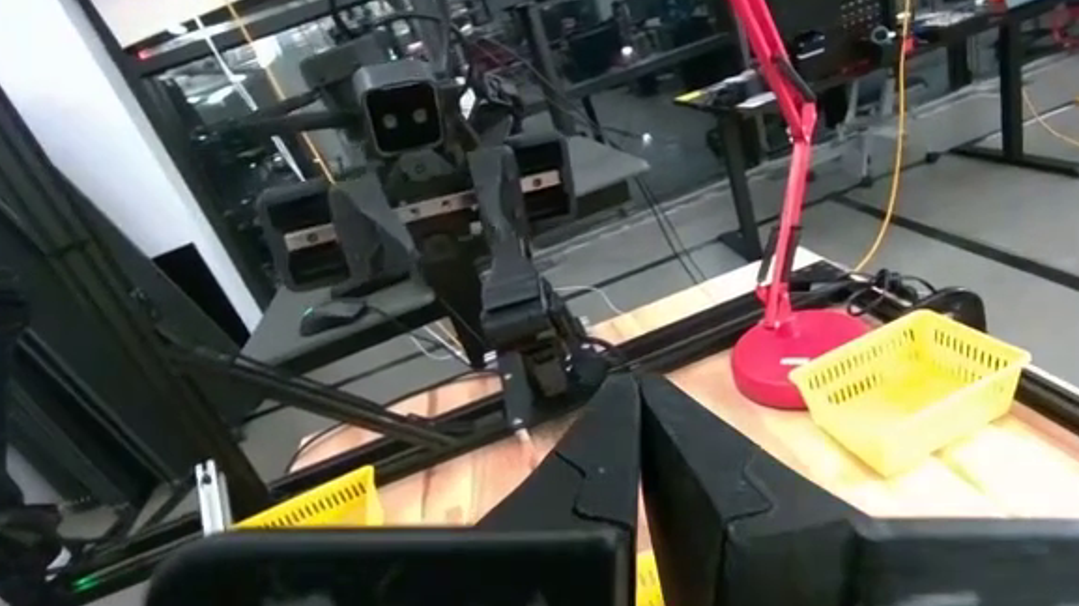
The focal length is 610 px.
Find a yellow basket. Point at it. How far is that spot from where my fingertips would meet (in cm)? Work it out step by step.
Where the fingertips would meet: at (641, 399), depth ≈ 10.9 cm
Yellow basket: at (904, 389), depth ≈ 57.0 cm
Ahead = object depth − fingertip depth = 57.0 − 10.9 = 46.1 cm
Right of the fingertips ≈ 29.4 cm
Down from the fingertips ≈ 7.1 cm
Distance = √(ahead² + right² + down²) = √(46.1² + 29.4² + 7.1²) = 55.1 cm
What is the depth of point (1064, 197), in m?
2.630
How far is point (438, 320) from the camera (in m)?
1.074
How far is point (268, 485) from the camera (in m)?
0.709
